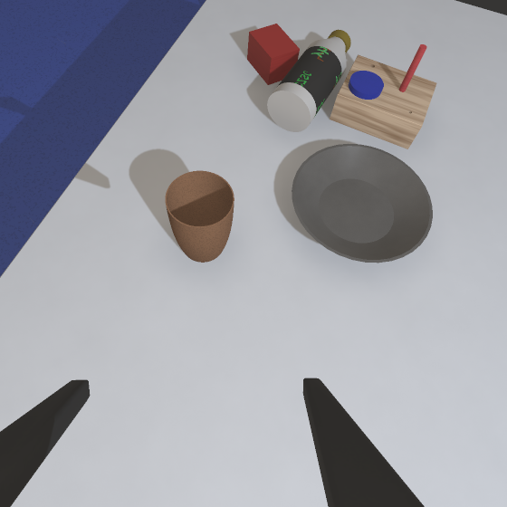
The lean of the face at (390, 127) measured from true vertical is 0 deg.
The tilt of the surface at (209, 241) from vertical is 2 deg.
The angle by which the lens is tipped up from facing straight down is 27 deg.
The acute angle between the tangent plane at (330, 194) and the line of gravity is 90 deg.
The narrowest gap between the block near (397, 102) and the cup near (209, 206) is 19.9 cm.
